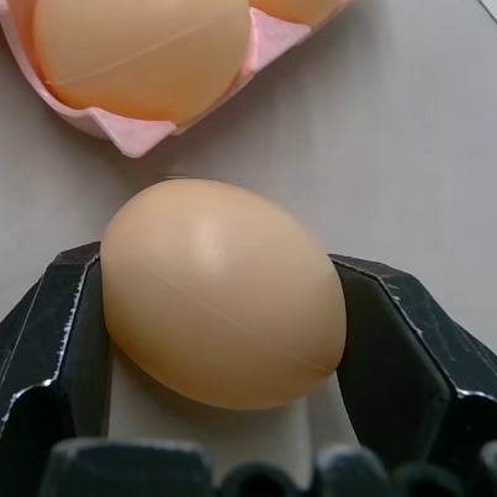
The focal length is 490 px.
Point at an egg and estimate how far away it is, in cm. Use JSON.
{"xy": [225, 295], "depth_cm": 7.3}
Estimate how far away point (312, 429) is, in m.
0.096
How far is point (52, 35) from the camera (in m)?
0.084
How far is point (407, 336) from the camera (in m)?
0.068
